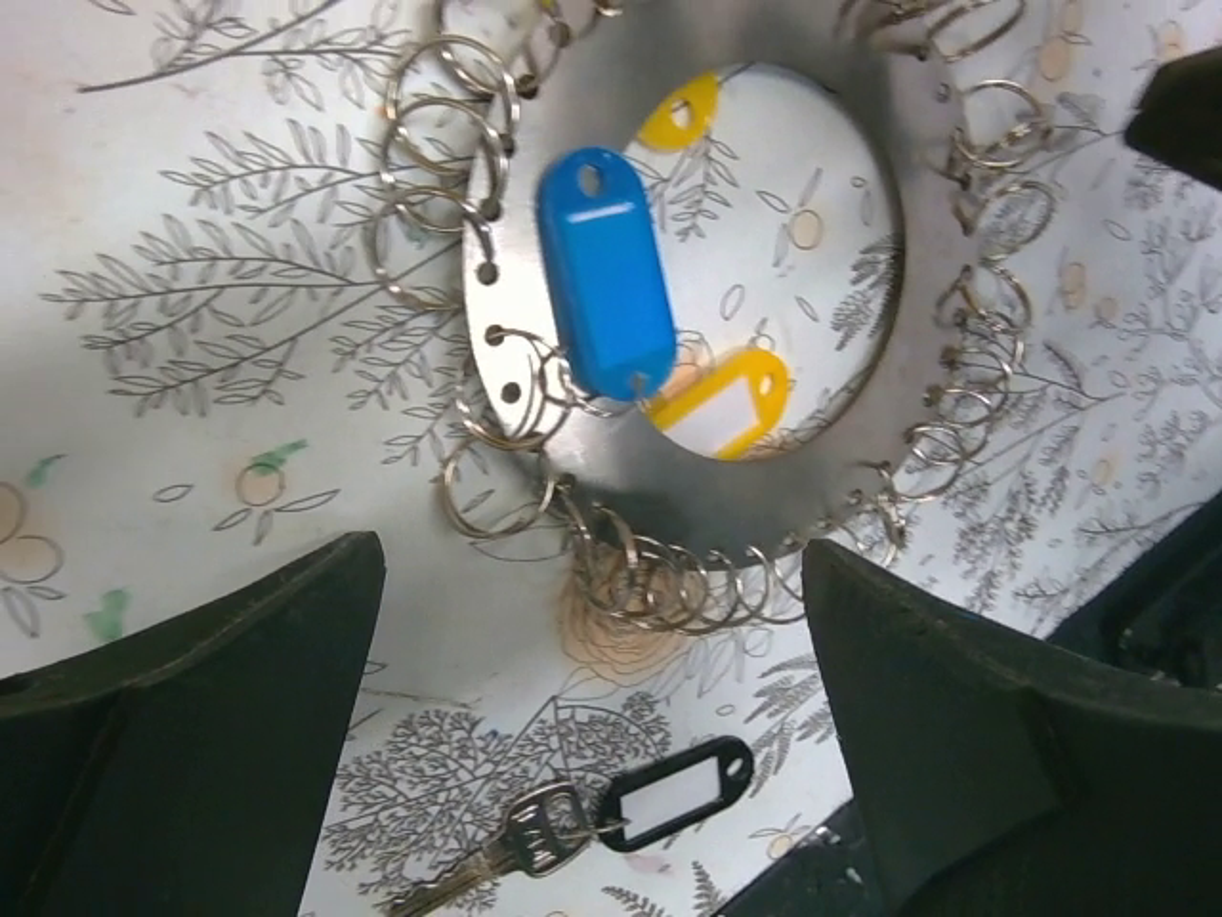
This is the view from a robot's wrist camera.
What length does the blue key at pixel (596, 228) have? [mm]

48 mm

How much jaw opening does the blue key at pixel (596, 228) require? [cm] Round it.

2 cm

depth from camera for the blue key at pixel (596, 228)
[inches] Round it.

6 in

